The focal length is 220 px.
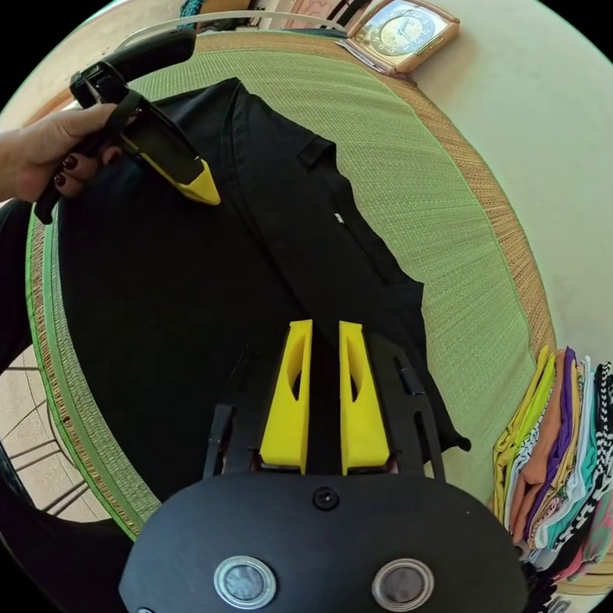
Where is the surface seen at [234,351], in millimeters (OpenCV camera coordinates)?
(-67, 41, 194)

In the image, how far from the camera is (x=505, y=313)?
347mm

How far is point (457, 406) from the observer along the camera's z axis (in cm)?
25.6

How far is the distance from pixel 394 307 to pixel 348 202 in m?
0.152

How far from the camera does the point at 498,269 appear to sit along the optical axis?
36.8cm

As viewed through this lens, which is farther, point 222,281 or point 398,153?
point 398,153

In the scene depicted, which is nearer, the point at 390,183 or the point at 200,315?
the point at 200,315

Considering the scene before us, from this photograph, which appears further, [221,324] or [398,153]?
[398,153]

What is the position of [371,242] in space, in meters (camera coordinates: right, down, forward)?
(0.082, -0.083, 0.266)

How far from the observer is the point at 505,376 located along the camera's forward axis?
0.306 metres

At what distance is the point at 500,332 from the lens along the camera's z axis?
0.325 m

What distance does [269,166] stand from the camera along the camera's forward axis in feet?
0.799

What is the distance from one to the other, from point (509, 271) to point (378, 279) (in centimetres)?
43.1

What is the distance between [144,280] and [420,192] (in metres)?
0.434

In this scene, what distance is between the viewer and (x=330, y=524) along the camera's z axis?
3.4 centimetres

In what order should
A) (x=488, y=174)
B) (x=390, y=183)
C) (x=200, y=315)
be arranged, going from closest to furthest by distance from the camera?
(x=200, y=315) → (x=390, y=183) → (x=488, y=174)

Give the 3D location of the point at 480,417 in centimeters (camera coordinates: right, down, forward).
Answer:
(30.2, 18.5, 26.6)

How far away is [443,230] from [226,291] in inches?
14.26

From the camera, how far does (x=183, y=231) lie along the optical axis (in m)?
0.204

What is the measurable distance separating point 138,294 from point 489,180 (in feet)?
2.850

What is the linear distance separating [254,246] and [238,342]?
9.9 centimetres

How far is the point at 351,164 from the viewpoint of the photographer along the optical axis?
0.302m

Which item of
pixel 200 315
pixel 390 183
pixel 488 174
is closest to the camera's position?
pixel 200 315
